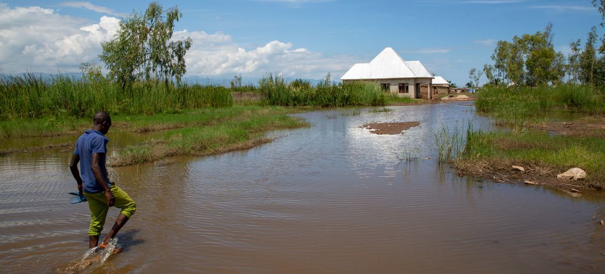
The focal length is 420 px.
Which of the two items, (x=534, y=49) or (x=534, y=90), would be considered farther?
(x=534, y=49)

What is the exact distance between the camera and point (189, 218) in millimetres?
5301

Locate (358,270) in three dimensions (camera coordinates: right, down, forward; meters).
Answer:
(0.51, 1.21, 3.80)

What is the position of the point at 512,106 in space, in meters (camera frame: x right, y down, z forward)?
(8.56, -1.25, 17.11)

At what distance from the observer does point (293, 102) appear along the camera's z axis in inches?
1144

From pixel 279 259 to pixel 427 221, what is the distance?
2.01 meters

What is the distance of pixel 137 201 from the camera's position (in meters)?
6.07

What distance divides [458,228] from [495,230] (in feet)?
1.28

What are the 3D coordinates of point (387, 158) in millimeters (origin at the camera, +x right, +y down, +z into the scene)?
(1813, 471, 9008)

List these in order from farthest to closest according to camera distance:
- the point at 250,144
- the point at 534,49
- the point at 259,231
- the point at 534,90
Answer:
the point at 534,49 → the point at 534,90 → the point at 250,144 → the point at 259,231

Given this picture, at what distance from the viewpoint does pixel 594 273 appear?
143 inches

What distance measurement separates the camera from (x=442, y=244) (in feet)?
14.2

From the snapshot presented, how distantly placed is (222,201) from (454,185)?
368 centimetres

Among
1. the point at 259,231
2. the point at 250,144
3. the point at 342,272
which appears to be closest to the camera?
the point at 342,272

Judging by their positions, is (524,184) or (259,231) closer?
(259,231)

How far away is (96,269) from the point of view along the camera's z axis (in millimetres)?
3932

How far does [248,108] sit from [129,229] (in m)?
17.6

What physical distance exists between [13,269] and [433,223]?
4.39 meters

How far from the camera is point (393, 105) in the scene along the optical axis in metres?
31.8

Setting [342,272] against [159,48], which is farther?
[159,48]

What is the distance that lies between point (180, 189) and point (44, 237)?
225 centimetres

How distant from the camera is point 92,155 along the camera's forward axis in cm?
395

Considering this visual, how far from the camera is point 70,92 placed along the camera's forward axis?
16031 millimetres
